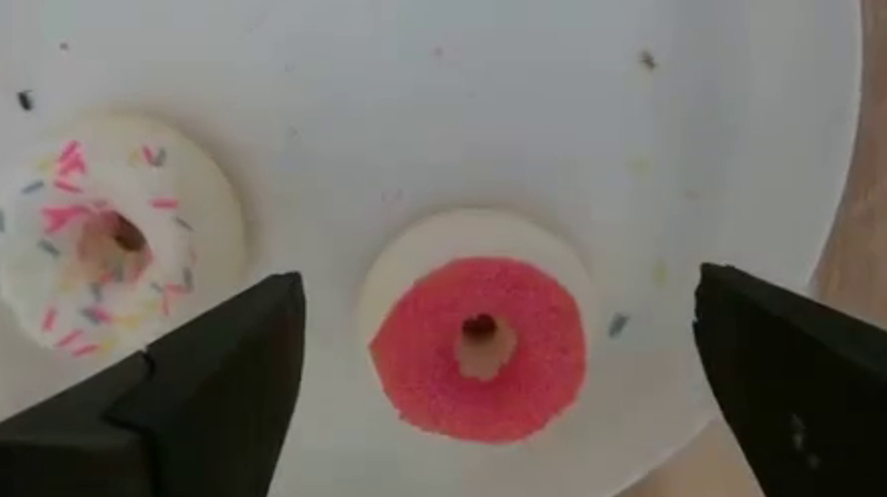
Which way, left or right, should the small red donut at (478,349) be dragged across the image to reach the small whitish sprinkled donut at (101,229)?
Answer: left
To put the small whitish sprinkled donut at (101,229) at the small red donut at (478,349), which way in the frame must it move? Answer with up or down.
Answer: down
